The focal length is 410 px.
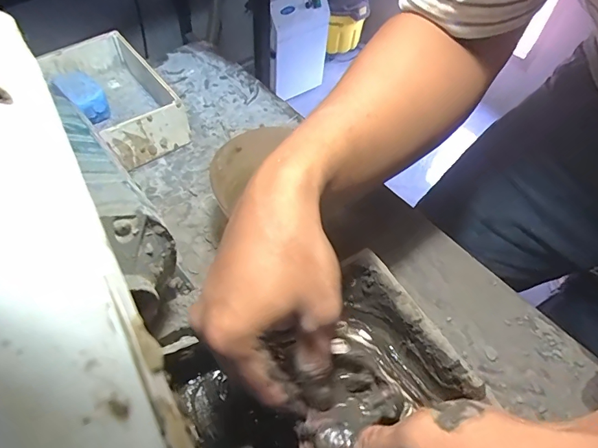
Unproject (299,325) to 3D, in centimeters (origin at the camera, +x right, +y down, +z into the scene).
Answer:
(0.0, 5.6, 22.8)

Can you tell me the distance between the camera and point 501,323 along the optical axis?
0.41 metres

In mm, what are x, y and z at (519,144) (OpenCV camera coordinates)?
(248, -91, 479)

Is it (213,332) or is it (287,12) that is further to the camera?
(287,12)

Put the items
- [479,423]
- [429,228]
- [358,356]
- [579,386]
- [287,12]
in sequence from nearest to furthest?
[479,423], [358,356], [579,386], [429,228], [287,12]

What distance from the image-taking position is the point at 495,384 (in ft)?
1.24

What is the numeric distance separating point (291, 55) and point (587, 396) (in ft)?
4.59

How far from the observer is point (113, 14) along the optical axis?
3.564ft

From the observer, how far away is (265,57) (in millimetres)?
1349

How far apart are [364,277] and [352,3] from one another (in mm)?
1562

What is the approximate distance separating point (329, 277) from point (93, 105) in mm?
419

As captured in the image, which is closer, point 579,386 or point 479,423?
point 479,423

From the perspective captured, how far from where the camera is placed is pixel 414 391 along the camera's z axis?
0.36 meters

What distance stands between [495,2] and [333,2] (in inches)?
58.01

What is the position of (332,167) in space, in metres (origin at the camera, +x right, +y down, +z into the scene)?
(0.021, -0.036, 0.263)

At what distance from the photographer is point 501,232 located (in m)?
0.50

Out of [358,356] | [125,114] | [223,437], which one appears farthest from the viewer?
[125,114]

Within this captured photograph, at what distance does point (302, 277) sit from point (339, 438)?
0.10 meters

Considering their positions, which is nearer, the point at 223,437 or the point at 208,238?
the point at 223,437

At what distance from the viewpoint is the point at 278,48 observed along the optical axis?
1.44m

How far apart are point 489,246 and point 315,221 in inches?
13.84

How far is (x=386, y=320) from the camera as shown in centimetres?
37.6

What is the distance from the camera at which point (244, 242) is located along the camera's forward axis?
229 millimetres
